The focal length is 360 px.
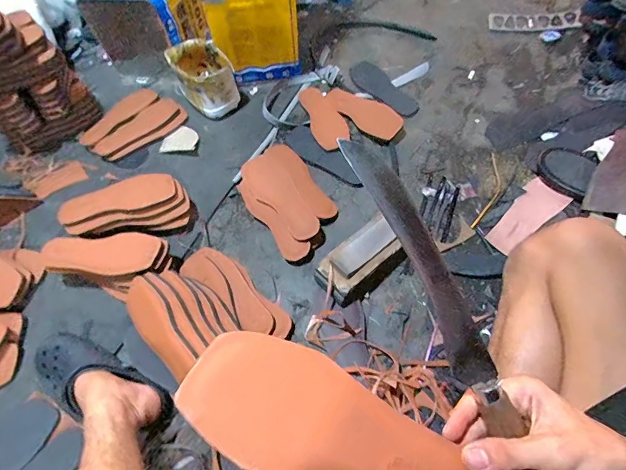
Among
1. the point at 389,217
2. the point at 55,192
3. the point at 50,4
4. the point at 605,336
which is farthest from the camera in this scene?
the point at 50,4

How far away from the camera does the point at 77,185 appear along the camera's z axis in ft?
2.955

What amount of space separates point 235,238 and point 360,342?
35.6cm

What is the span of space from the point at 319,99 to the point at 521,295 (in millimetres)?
749

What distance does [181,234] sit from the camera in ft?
2.599

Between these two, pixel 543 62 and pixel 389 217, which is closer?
pixel 389 217

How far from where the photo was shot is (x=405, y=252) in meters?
0.733

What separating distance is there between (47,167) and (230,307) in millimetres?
673

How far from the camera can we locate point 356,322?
655 millimetres

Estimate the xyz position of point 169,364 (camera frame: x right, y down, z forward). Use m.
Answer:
(-0.242, 0.219, 0.604)

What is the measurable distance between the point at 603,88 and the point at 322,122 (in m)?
0.686

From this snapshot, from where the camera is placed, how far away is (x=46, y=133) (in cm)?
93.8

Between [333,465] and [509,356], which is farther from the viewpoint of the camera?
[509,356]

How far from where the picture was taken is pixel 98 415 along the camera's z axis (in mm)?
506

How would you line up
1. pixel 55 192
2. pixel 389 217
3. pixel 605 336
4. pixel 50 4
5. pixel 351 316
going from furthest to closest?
1. pixel 50 4
2. pixel 55 192
3. pixel 389 217
4. pixel 351 316
5. pixel 605 336

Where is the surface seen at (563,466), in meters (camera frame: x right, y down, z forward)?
(0.172, 0.158, 0.244)

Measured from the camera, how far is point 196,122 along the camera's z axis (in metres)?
0.979

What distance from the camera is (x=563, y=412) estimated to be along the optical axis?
0.890 feet

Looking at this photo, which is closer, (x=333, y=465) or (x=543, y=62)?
(x=333, y=465)

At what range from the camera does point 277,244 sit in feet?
2.507

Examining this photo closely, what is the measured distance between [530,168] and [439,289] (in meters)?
0.363

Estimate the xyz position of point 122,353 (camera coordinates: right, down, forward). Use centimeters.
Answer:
(-36.2, 22.5, 67.8)

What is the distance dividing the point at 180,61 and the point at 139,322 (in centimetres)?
72.4
